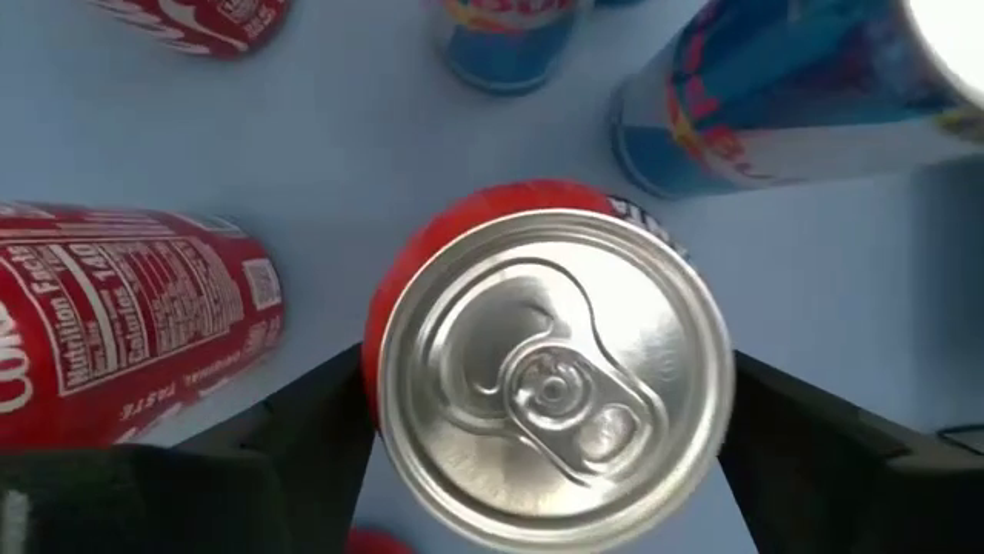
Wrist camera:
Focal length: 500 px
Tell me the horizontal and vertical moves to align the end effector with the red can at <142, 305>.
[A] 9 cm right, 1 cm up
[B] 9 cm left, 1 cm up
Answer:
[B] 9 cm left, 1 cm up
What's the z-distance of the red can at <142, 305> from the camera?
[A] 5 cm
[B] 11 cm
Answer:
[B] 11 cm
